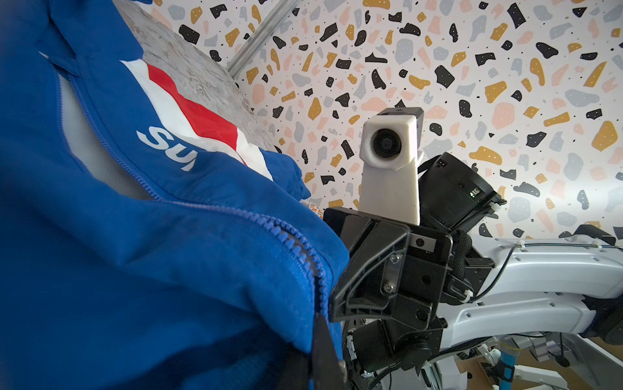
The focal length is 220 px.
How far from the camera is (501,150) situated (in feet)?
1.897

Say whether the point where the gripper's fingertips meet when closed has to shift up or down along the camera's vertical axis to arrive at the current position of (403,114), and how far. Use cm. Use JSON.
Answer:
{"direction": "up", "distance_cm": 10.9}

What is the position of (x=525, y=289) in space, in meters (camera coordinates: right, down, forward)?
(0.275, 0.099, 0.273)

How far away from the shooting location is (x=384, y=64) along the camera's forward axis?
0.633m

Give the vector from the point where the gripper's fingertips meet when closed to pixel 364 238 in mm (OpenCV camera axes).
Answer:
(42, -28, 61)

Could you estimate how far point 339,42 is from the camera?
655mm

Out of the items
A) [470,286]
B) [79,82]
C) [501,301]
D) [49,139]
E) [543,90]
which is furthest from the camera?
[543,90]

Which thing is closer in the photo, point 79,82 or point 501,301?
point 79,82

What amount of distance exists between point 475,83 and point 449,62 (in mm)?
86

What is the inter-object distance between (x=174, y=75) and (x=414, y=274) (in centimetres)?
48.7

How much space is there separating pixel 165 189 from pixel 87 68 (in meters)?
0.141

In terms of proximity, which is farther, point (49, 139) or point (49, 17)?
point (49, 17)

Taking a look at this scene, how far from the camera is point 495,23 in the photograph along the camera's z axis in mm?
560

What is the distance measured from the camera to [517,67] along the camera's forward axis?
0.556 m

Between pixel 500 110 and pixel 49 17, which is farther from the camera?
pixel 500 110

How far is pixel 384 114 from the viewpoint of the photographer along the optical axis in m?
0.154

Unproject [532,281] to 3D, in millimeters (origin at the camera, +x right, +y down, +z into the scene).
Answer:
(278, 87, 267)

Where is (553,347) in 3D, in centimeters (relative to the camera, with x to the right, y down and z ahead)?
(66.7, 35.8, 58.8)

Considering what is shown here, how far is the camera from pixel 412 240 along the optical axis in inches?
6.56

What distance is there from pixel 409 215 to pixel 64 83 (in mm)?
306

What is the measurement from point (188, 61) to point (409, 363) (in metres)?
0.689

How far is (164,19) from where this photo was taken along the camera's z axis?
0.515 m

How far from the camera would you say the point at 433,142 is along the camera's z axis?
0.622 meters

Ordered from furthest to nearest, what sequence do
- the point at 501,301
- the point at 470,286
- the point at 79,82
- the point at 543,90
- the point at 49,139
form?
the point at 543,90
the point at 501,301
the point at 470,286
the point at 79,82
the point at 49,139

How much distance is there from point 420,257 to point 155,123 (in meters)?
0.275

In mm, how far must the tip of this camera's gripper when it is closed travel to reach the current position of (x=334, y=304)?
22

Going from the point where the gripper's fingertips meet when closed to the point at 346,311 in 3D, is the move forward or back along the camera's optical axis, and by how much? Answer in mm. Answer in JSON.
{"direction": "forward", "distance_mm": 31}
